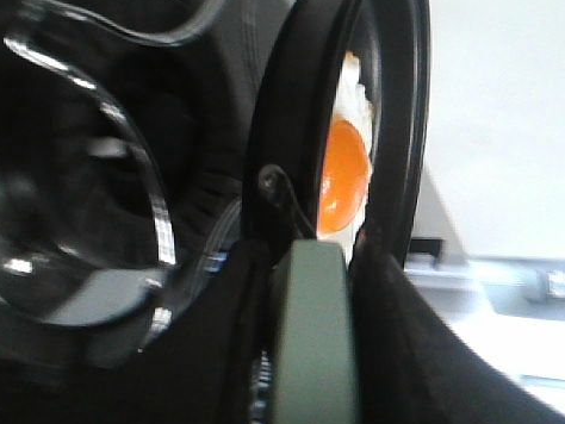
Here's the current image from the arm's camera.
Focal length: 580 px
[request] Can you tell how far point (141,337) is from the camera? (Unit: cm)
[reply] ~27 cm
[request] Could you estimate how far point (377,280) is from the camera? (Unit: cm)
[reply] ~11 cm
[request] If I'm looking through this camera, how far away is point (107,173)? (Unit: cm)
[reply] ~22 cm
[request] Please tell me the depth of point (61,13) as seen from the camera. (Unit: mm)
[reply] ~200 mm
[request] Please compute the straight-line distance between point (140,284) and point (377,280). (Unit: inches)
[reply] ~7 in
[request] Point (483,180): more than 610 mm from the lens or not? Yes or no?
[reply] Yes
